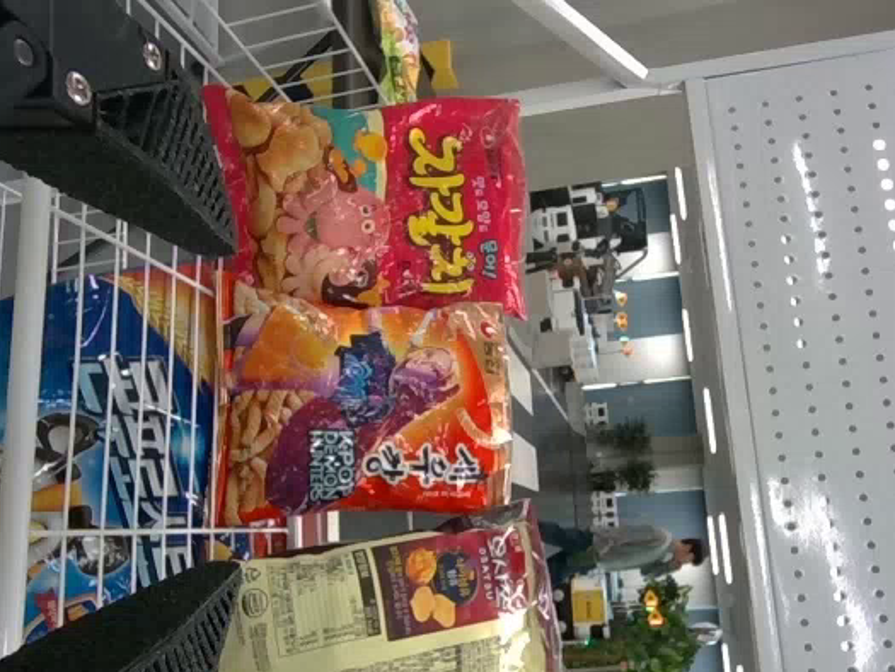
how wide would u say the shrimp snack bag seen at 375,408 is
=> 7.6 in.
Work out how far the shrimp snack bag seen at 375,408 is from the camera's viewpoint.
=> 18.0 in.
